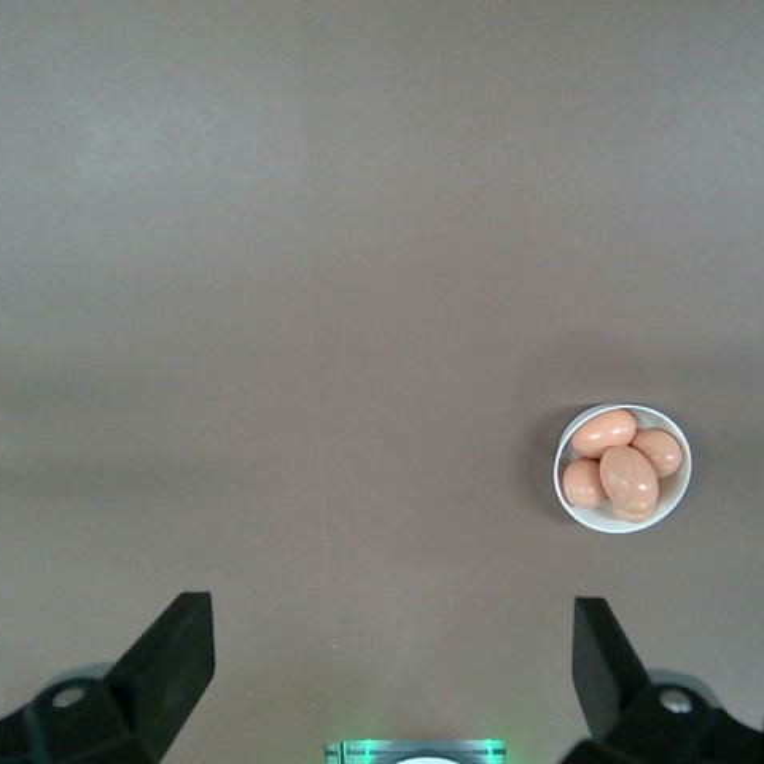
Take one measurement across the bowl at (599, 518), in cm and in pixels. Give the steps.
True size ≈ 11.8 cm
Edge pixels: (554, 468), (691, 468)
Size in the image = 691 − 554 = 137 px
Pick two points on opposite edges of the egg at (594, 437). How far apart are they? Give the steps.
True size ≈ 5.8 cm
Edge pixels: (573, 448), (634, 419)
Size in the image = √((634 − 573)² + (448 − 419)²) = 68 px
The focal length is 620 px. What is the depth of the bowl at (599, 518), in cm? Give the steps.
Depth = focal length × true size ÷ size in the image = 620 × 11.8 ÷ 137 = 53.4 cm
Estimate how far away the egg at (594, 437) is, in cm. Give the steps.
Depth = focal length × true size ÷ size in the image = 620 × 5.8 ÷ 68 = 52.9 cm
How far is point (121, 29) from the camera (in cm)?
49.3
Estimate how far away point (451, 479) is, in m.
0.587
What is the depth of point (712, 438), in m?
0.573
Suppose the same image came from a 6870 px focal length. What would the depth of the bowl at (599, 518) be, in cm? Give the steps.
Depth = focal length × true size ÷ size in the image = 6870 × 11.8 ÷ 137 = 591.7 cm
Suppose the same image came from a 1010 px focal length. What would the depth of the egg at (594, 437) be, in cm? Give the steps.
Depth = focal length × true size ÷ size in the image = 1010 × 5.8 ÷ 68 = 86.1 cm
